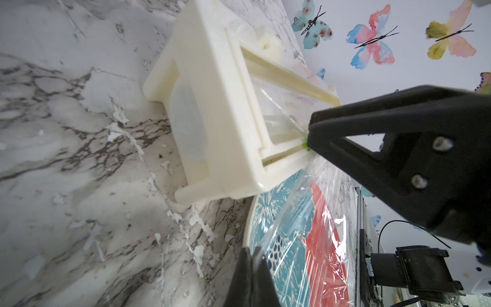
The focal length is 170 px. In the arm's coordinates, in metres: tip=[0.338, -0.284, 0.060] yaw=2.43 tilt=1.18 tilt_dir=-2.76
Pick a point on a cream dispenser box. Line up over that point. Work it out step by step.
Cream dispenser box: at (220, 111)
Going straight down, the gripper lands at: (199, 254)
Offset right in the image: about -0.044 m (measured in the arm's xy plane; from this camera angle, the point appears right of the landing spot)
Offset up in the image: about 0.052 m
Image right, in the arm's axes = (cos(yaw), sin(yaw)) = (cos(2.43), sin(2.43)) = (-0.757, 0.653)
Image up, in the arm's axes = (-sin(yaw), cos(yaw)) = (-0.653, -0.757)
Move = offset right * image right + offset up * image up = -0.044 * (-0.757, 0.653) + 0.052 * (-0.653, -0.757) = (-0.001, -0.068) m
Target = tip + move = (0.338, -0.284) + (-0.001, -0.068) = (0.337, -0.352) m
Length of the move = sqrt((-0.001)^2 + (-0.068)^2) = 0.068 m
Lined up before the move (within 0.02 m)? 0.068 >= 0.02, so no
